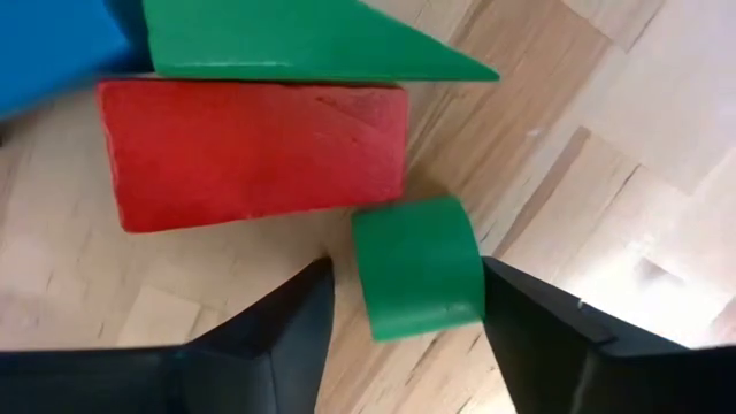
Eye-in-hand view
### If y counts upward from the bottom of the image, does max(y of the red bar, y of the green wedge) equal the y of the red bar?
No

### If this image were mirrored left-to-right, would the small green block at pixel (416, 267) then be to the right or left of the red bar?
Left

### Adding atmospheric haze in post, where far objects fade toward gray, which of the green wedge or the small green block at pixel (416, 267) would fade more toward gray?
The small green block

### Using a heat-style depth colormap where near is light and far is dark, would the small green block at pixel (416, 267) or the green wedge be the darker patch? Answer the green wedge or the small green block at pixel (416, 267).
The small green block

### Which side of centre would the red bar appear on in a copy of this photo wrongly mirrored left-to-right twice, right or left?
Left

